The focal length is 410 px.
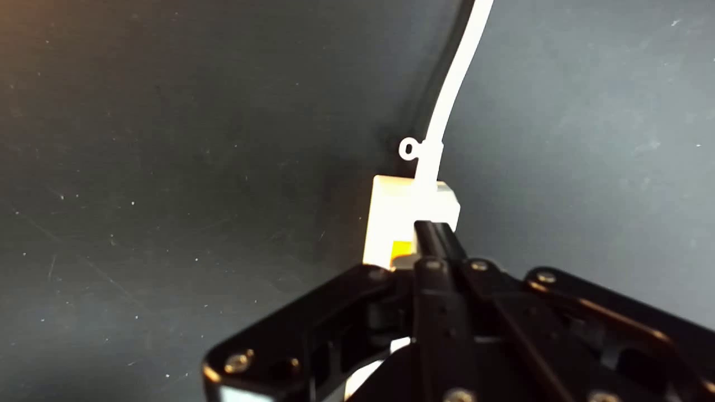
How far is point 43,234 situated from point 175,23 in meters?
0.17

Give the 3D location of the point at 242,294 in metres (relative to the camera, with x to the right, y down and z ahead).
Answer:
(-0.087, 0.068, 0.304)

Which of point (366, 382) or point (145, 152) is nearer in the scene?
point (366, 382)

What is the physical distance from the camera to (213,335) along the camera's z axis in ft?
1.04

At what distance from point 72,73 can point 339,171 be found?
0.553 ft

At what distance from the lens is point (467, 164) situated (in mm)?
269

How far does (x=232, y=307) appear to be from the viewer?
1.013 ft

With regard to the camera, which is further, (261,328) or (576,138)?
(576,138)

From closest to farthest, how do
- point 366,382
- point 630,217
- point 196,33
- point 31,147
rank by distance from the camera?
point 366,382 < point 196,33 < point 31,147 < point 630,217

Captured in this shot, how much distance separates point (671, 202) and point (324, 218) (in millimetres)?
240

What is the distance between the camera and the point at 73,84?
9.67 inches

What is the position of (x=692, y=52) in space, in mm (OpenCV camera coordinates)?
(199, -90, 245)

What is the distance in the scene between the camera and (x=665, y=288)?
31.1 centimetres

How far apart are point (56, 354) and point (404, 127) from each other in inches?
12.58

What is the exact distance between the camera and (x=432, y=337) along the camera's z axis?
0.288 feet

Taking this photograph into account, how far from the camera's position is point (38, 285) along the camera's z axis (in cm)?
29.7

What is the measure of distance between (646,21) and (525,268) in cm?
17.2

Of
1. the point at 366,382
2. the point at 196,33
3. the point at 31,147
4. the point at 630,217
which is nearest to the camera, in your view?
the point at 366,382

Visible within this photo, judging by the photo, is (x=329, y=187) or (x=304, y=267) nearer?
(x=329, y=187)

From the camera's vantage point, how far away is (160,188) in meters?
0.27

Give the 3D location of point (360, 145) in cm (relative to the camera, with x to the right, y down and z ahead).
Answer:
(0.0, -3.7, 26.3)

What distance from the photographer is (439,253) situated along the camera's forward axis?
140 mm
